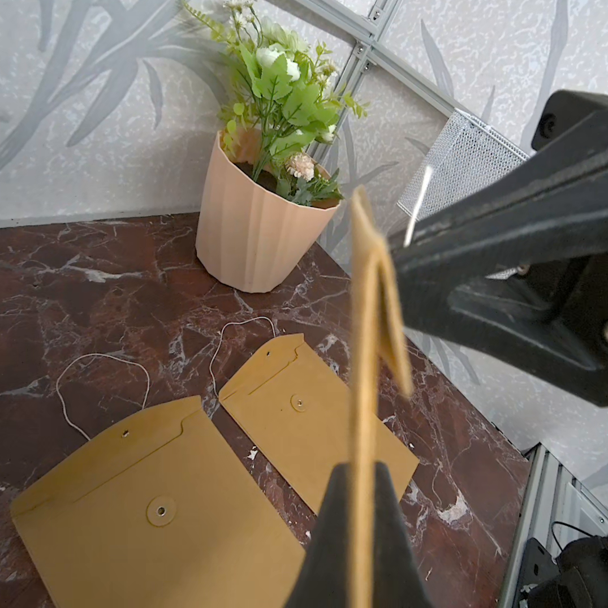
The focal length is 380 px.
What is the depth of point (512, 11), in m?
0.649
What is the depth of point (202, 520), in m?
0.360
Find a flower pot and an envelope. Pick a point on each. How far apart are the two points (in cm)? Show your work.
Flower pot: at (255, 232), depth ≈ 52.8 cm
Envelope: at (150, 521), depth ≈ 33.7 cm
Gap in the image plane ≈ 26.0 cm
Depth gap = 52.8 - 33.7 = 19.1 cm
Total distance = √(gap in the image plane² + depth gap²) = √(26.0² + 19.1²) = 32.3 cm
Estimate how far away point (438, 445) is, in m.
0.591
